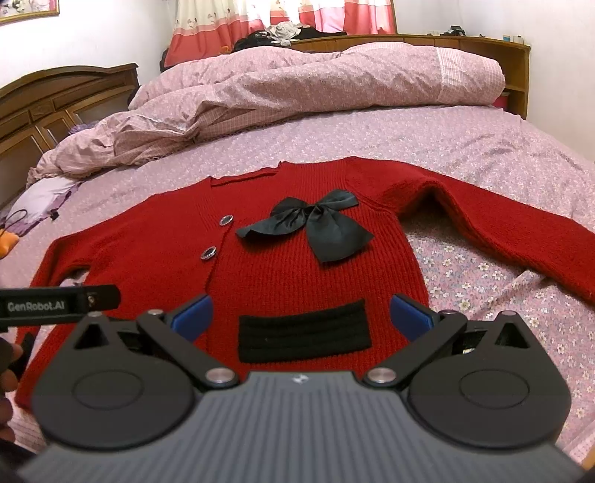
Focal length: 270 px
(1) farther from camera: the point at (x=467, y=186) than the point at (x=431, y=275)?
[A] No
[B] Yes
Solution: B
(2) Between the point at (x=431, y=342) and the point at (x=467, y=186), what's the distance?
[A] 33.3 centimetres
[B] 10.2 centimetres
[C] 60.1 centimetres
[D] 18.5 centimetres
Solution: A
(3) Guess how far the point at (x=431, y=342) is from the lens.
[A] 6.5 centimetres
[B] 16.4 centimetres
[C] 10.3 centimetres
Solution: A
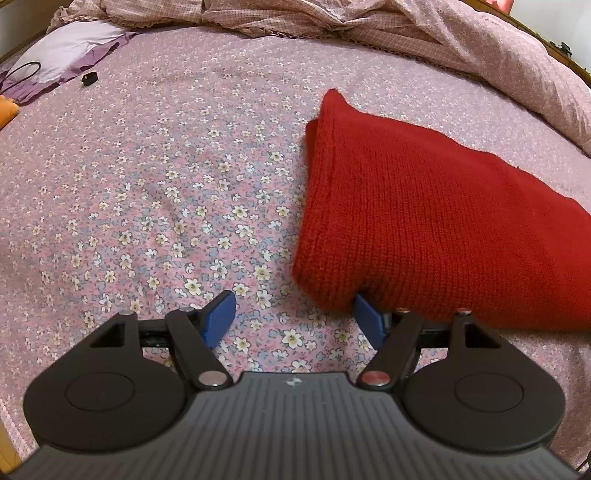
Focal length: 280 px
(4) Between the point at (x=187, y=396) and the point at (x=499, y=275), what's the distance?
[A] 9.4 centimetres
[B] 18.9 centimetres
Solution: B
(5) Guess how far the point at (x=499, y=275) is from the lens.
[A] 23.1 centimetres
[B] 56.5 centimetres
[C] 14.8 centimetres
[D] 36.1 centimetres
Solution: C
